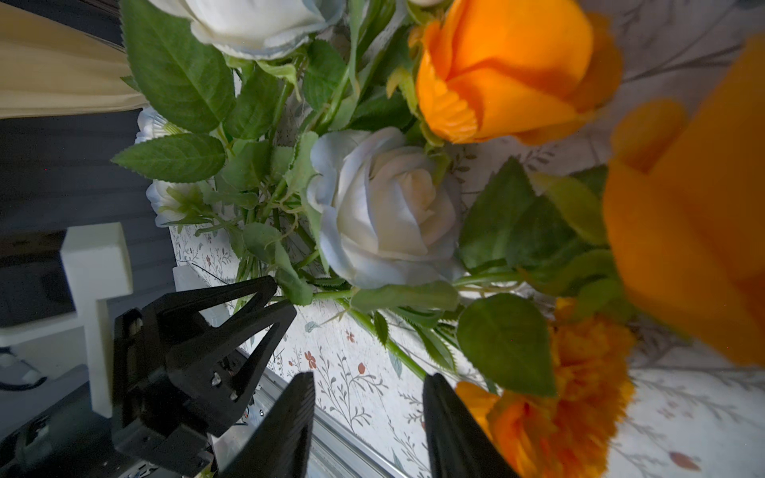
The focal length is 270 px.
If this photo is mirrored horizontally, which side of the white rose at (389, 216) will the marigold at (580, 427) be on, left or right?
left
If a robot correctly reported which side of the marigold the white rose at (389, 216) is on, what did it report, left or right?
left
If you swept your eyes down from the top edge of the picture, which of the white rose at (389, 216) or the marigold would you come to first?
the white rose
